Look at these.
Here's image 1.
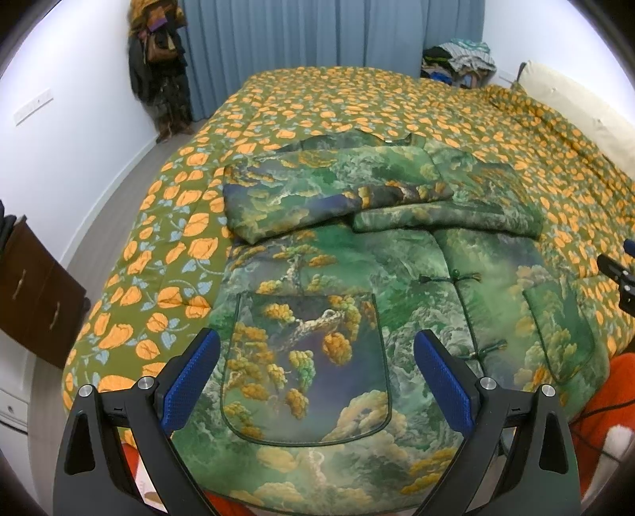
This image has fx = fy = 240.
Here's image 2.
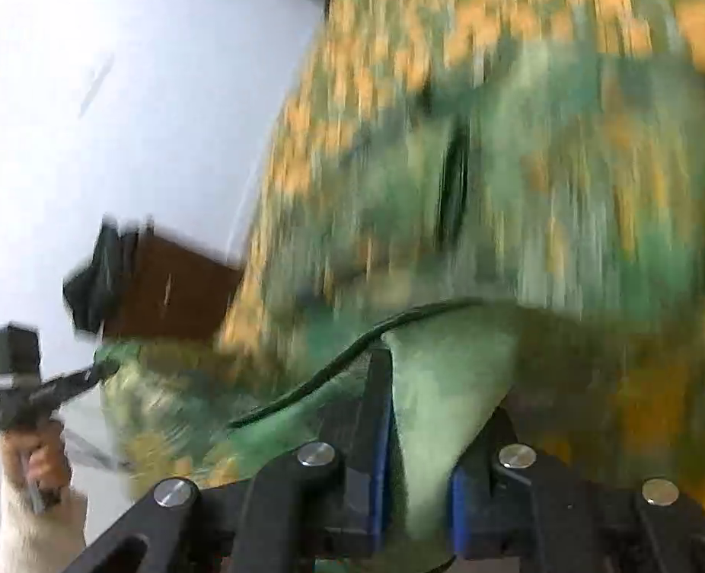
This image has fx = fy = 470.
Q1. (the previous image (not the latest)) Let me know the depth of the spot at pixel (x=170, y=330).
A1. Looks like 239 millimetres.

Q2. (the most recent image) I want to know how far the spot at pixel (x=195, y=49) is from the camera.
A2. Somewhere near 1988 millimetres.

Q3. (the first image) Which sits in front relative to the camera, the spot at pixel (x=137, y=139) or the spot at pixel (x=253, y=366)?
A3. Looks like the spot at pixel (x=253, y=366).

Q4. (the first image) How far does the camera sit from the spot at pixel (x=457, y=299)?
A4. It's roughly 226 millimetres from the lens.

